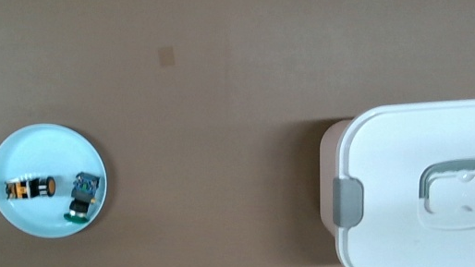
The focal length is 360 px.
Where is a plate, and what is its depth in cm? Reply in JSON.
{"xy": [40, 151], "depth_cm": 57.7}
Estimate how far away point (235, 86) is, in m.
0.57
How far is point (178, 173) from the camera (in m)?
0.59
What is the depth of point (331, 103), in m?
0.58
